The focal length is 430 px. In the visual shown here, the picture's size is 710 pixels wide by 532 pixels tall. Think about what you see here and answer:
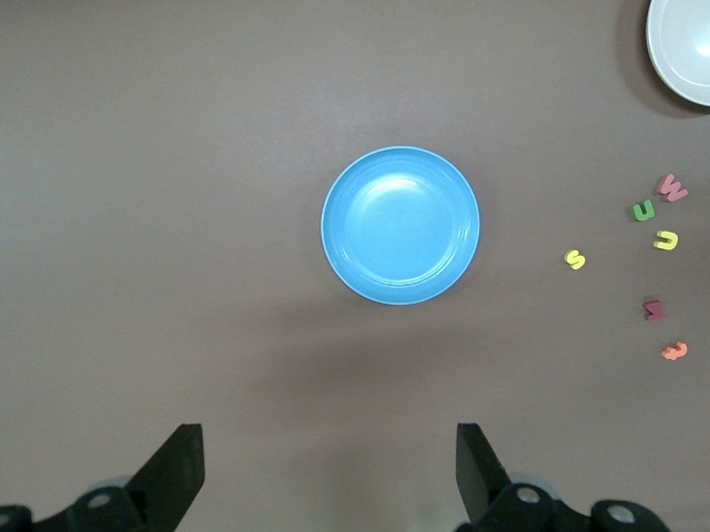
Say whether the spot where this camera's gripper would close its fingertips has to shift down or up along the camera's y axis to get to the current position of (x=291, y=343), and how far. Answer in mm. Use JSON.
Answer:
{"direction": "down", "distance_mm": 36}

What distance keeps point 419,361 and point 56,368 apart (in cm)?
50.6

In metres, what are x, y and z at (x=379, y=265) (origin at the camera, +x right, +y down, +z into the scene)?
(0.028, -0.007, 0.562)

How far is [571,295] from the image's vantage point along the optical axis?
1.879 ft

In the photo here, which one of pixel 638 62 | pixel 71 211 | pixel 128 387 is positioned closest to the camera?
pixel 638 62

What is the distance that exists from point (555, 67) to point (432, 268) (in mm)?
291

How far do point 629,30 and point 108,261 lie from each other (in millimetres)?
720

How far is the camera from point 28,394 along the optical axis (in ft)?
1.972

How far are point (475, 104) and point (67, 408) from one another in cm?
69.2

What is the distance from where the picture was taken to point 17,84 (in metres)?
0.533

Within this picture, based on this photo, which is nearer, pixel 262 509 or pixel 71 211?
pixel 71 211

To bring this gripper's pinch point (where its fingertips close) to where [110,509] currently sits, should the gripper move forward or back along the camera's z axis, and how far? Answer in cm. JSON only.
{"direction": "back", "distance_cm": 6.4}

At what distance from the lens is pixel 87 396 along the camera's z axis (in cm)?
60.1

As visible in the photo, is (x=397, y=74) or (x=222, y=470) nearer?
(x=397, y=74)

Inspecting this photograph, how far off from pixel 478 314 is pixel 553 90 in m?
0.298

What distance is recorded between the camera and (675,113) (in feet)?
1.747

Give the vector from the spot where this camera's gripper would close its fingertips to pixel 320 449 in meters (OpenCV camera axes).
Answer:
(-0.044, 0.193, 0.447)

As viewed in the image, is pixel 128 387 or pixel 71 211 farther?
pixel 128 387

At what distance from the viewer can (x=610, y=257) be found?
0.564m

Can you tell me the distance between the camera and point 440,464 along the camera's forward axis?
0.614 metres

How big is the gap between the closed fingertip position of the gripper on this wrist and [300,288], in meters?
0.416

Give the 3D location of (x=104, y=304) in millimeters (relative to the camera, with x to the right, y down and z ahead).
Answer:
(-344, 45, 579)

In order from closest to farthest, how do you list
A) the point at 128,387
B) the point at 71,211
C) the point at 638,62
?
the point at 638,62
the point at 71,211
the point at 128,387

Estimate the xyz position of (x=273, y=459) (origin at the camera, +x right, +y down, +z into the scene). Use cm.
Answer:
(-12.2, 27.1, 61.5)

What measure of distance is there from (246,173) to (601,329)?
517mm

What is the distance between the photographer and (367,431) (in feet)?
1.989

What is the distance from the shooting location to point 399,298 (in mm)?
555
